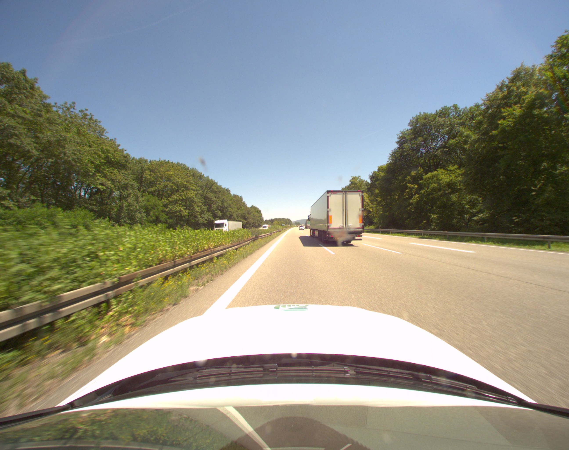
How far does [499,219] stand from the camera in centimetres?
2146

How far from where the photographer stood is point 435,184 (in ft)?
92.9

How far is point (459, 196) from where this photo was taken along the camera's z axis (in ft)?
91.2

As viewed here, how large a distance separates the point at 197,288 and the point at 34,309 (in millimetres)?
3055

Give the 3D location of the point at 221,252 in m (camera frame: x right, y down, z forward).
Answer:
(-2.75, 1.18, 8.76)

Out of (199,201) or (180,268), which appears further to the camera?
(199,201)

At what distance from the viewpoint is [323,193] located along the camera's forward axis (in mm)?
14193

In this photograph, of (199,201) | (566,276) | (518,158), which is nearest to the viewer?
(566,276)

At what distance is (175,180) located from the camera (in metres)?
53.0

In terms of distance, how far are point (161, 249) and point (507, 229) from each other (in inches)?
1070

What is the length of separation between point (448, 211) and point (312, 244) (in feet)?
73.3

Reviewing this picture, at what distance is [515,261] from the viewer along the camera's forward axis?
8403 mm

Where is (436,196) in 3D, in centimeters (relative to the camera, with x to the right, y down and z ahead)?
(1968, -364, 2837)

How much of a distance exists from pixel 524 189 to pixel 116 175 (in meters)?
52.3

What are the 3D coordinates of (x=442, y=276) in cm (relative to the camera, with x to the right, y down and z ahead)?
(444, 149, 616)

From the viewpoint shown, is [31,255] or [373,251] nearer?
[31,255]

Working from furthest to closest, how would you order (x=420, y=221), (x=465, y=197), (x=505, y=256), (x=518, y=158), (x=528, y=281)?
(x=420, y=221)
(x=465, y=197)
(x=518, y=158)
(x=505, y=256)
(x=528, y=281)

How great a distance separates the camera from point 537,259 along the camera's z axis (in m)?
8.72

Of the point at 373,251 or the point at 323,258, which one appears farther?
the point at 373,251

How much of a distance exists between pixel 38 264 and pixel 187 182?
6093cm

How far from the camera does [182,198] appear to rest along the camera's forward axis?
52.6 meters

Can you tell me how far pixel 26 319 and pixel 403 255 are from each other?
1179cm

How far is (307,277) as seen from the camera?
629cm
